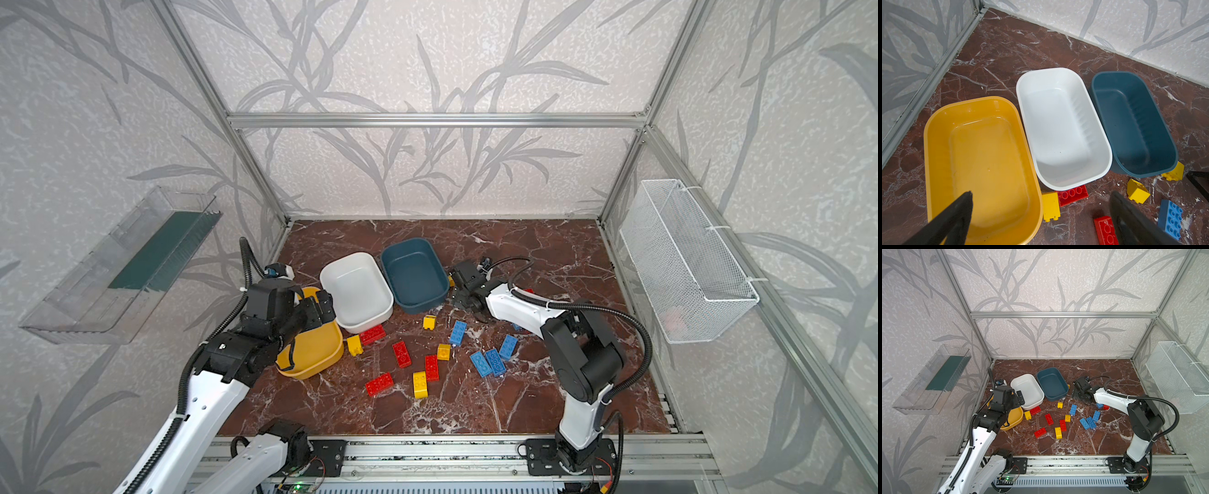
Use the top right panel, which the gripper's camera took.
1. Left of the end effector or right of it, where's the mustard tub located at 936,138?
Confirmed: left.
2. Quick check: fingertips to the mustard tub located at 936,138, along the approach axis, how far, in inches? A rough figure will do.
Roughly 6 inches.
